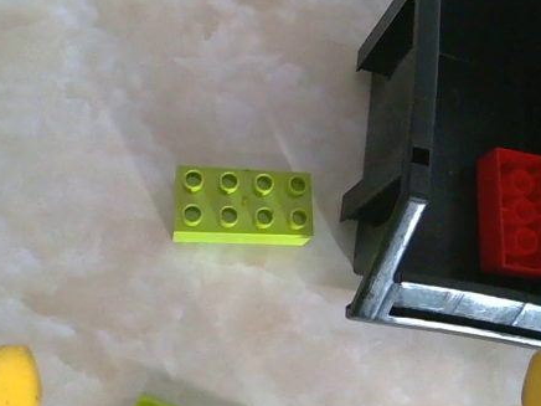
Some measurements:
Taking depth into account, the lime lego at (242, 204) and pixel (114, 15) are 13 centimetres apart.
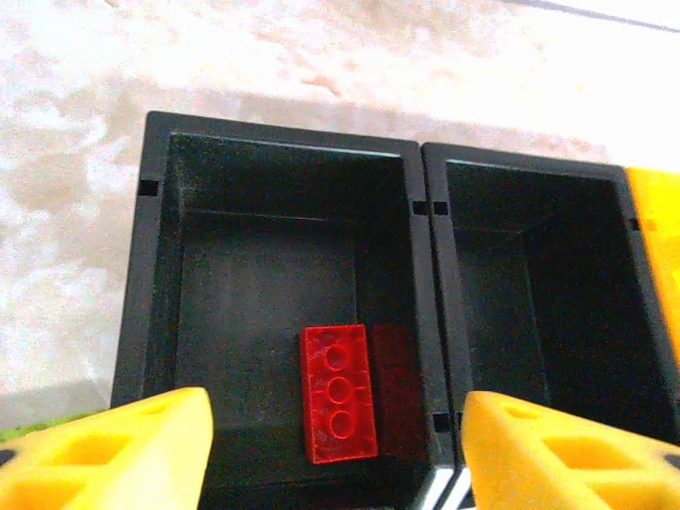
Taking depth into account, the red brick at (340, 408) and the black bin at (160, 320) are 10 centimetres apart.
